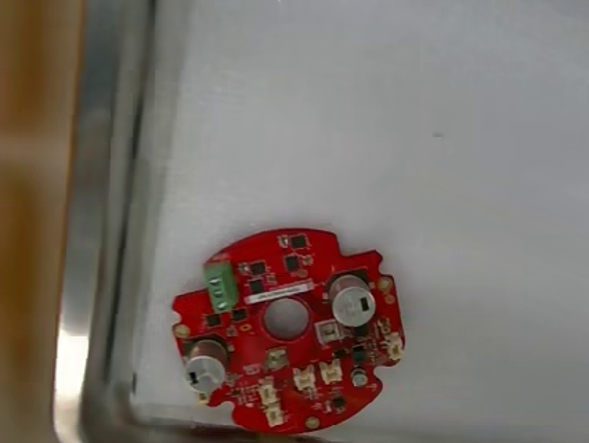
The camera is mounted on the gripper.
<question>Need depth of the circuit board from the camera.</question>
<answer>Roughly 22.4 cm</answer>
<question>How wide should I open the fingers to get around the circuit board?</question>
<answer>Roughly 9.1 cm</answer>
